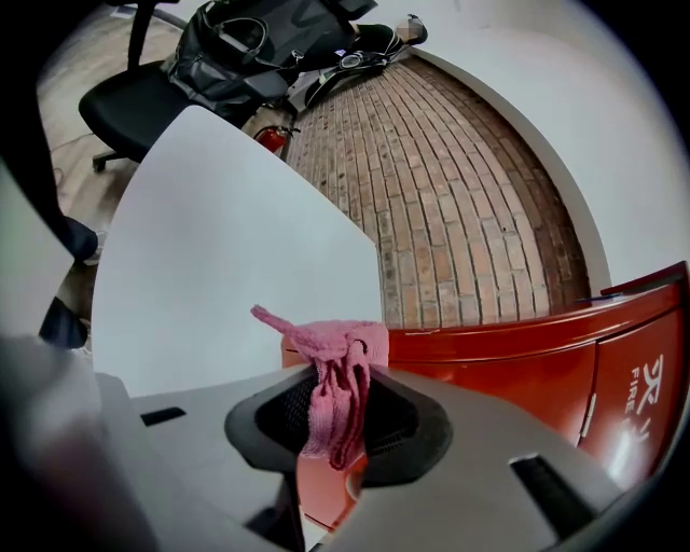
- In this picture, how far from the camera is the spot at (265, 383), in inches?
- 2.8 in.
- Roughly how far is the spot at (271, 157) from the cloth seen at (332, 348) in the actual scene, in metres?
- 0.289 m.
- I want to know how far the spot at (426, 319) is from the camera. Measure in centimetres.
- 47.2 cm.
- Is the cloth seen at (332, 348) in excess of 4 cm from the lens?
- Yes.
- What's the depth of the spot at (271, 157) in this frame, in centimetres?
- 21.3 cm.
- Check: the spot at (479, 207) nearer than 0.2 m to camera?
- No.
